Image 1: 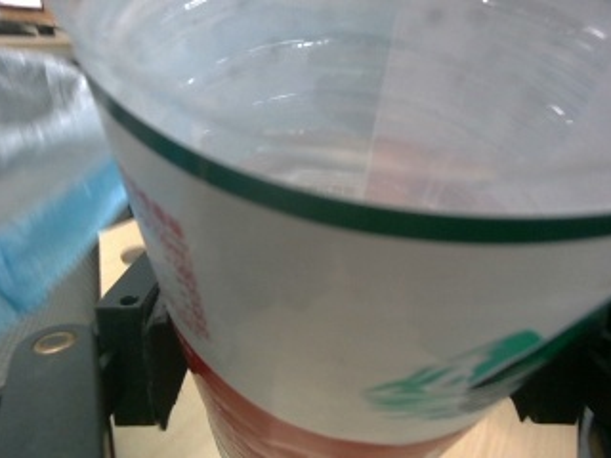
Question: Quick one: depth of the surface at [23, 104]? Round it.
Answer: approximately 10 in

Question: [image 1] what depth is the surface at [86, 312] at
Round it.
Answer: approximately 9 in

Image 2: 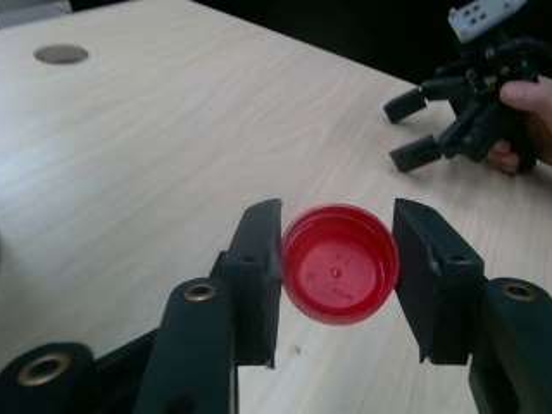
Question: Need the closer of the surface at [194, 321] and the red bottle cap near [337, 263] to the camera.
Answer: the surface at [194, 321]

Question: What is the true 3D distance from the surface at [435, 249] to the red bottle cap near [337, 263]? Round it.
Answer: approximately 1 in

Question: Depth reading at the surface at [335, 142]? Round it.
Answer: approximately 14 in

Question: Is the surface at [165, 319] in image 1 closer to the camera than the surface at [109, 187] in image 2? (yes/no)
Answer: yes

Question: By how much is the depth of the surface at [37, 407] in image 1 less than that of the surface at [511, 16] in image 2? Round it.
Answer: 8 in

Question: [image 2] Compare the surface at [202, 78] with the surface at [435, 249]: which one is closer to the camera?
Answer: the surface at [435, 249]

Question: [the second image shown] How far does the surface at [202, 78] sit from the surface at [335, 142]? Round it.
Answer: approximately 6 in

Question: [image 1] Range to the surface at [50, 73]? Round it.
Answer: approximately 9 in

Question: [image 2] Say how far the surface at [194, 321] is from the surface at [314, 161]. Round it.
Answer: approximately 11 in

